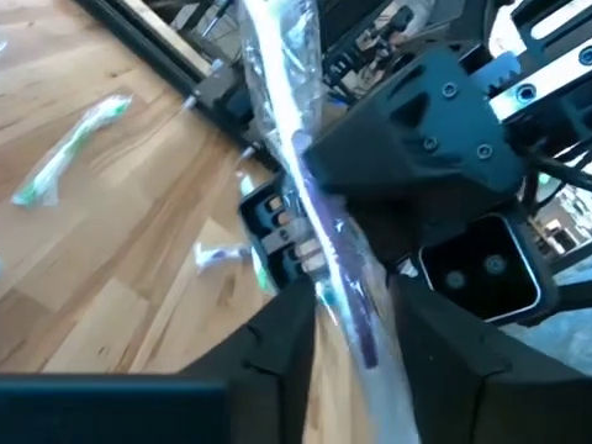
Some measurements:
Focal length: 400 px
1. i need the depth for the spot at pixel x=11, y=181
around 30.4 centimeters
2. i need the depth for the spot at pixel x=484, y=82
around 13.4 centimeters
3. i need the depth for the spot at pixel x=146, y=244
around 35.9 centimeters
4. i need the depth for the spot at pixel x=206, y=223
around 44.3 centimeters
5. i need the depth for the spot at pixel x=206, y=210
around 46.1 centimeters
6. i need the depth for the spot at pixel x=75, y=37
around 49.4 centimeters
